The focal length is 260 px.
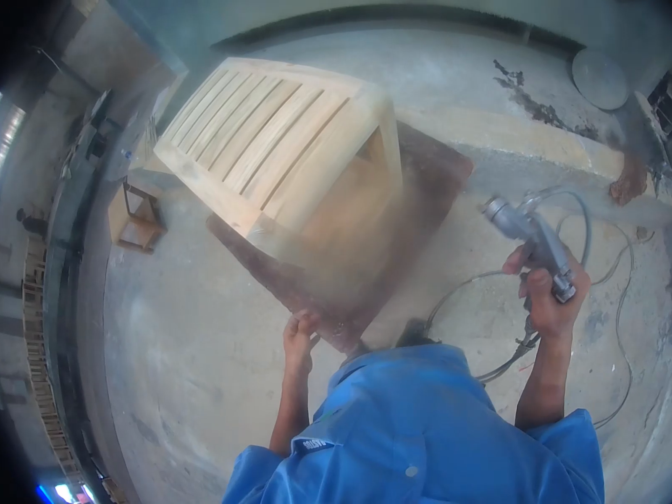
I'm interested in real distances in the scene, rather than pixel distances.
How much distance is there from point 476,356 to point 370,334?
1.941ft

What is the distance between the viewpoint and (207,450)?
146.4cm

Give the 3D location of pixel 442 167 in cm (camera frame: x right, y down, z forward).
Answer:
(33.7, -27.3, 74.9)

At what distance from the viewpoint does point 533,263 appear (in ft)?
0.63

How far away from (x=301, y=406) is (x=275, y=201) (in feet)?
1.20

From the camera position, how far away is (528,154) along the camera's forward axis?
85.3cm

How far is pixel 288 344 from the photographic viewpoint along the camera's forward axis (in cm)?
47.6

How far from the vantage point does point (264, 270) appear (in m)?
0.83

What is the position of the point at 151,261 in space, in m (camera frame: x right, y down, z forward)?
(-1.750, 0.089, 1.984)

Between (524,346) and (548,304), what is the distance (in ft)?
0.85

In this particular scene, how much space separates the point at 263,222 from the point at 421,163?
631 millimetres

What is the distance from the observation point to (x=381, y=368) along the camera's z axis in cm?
41.7

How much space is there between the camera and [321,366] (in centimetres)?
140.9

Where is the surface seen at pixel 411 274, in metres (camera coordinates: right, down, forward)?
(0.404, 0.120, 1.337)

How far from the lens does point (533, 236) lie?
0.574ft

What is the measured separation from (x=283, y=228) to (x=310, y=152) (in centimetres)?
10.9

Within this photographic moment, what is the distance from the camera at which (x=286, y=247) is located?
344 mm
